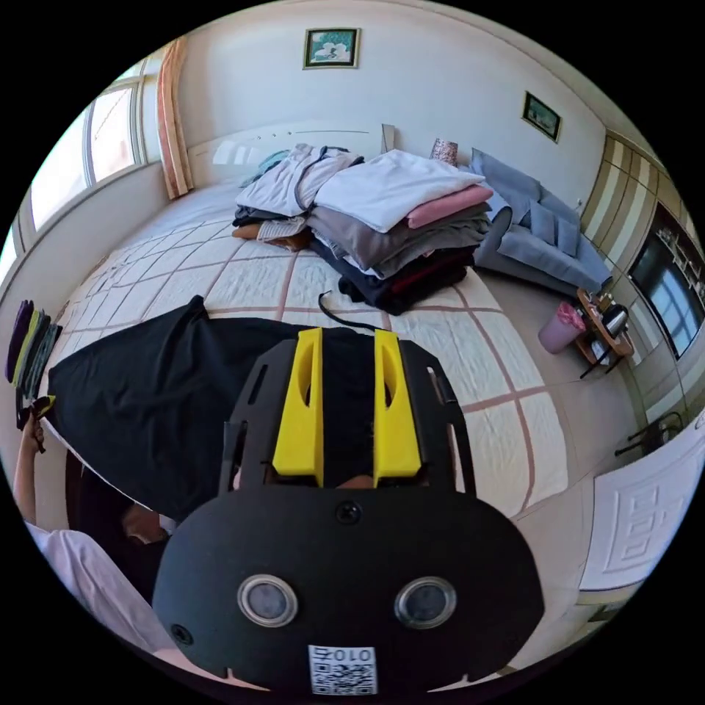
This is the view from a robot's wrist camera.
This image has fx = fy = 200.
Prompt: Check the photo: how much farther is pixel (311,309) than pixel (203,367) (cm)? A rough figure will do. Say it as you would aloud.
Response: thirteen centimetres

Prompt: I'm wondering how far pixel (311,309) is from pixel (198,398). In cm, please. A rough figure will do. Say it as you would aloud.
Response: thirty centimetres

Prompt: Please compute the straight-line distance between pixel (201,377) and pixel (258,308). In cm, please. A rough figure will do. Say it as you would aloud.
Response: twenty centimetres

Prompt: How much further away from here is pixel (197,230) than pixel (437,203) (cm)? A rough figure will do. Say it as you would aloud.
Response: forty-three centimetres

